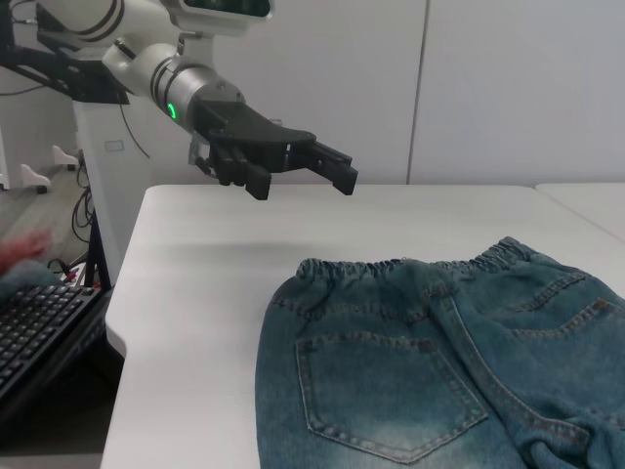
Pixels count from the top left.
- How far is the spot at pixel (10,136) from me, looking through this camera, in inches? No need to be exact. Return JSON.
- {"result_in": 109}
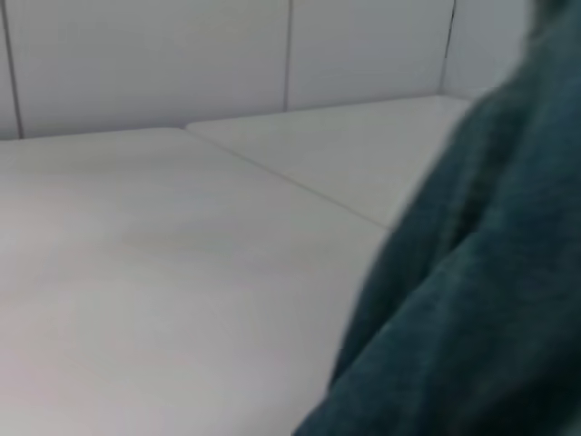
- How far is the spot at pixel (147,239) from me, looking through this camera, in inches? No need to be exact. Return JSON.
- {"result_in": 17}
